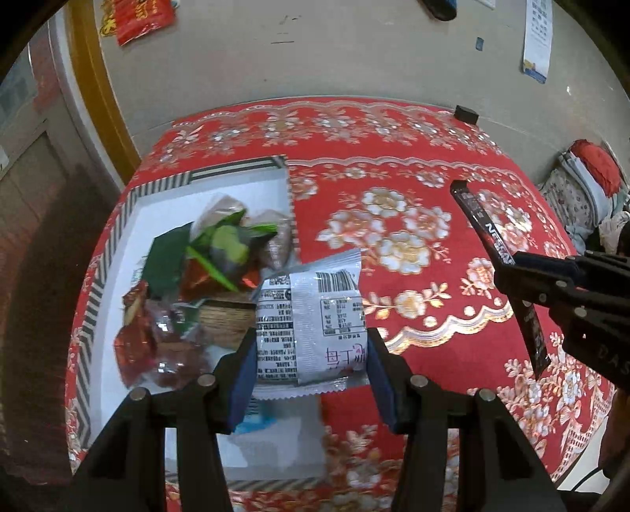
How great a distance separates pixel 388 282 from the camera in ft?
0.734

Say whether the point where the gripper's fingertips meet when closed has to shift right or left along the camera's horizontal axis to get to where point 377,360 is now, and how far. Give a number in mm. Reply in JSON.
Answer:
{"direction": "right", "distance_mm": 28}

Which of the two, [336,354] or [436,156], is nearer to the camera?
[336,354]

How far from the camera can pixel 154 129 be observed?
482 millimetres

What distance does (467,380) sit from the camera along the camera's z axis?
171 mm

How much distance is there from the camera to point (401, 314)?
207mm

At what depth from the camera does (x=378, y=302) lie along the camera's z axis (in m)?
0.213

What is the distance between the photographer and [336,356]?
4.10 inches

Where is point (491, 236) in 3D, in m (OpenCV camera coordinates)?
(0.116, -0.022, 0.123)

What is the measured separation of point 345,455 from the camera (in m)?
0.145

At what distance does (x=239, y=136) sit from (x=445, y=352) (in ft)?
1.470

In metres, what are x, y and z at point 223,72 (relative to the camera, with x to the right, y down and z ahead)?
(-0.212, -0.480, 0.408)

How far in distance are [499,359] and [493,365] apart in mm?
11

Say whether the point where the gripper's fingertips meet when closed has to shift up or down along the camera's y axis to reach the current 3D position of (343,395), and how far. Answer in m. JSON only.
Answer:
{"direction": "down", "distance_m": 0.063}

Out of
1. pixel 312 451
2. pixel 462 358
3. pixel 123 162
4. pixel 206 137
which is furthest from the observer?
pixel 123 162

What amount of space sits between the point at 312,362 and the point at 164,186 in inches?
11.79

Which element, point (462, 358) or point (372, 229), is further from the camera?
point (372, 229)

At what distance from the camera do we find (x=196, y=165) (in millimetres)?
332

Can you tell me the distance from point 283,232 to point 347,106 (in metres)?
0.440

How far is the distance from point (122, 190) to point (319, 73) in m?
0.620

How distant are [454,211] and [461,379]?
216mm

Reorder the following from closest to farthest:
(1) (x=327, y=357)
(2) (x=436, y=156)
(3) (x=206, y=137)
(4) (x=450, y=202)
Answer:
1. (1) (x=327, y=357)
2. (4) (x=450, y=202)
3. (2) (x=436, y=156)
4. (3) (x=206, y=137)

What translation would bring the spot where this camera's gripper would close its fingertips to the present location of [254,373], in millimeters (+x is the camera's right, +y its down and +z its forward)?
(-25, 10, -33)

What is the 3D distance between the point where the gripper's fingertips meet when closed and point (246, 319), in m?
0.056

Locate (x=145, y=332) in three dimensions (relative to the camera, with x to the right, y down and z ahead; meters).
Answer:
(-0.127, 0.047, 0.149)

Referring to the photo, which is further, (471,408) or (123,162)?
(123,162)

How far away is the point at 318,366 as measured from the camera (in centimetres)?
10.3
